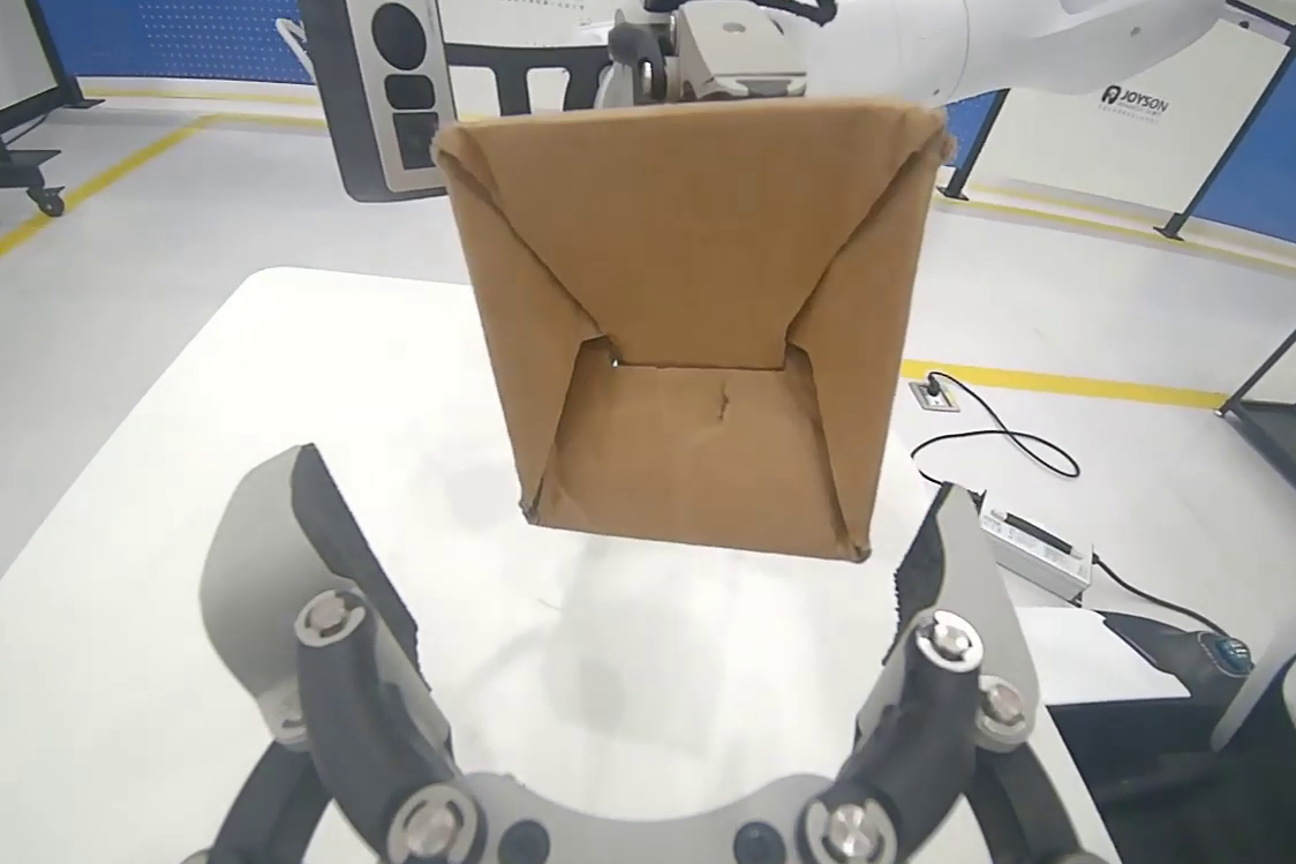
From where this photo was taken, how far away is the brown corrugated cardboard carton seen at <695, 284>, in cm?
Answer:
9.8 cm
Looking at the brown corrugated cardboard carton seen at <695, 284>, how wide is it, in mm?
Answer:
75 mm
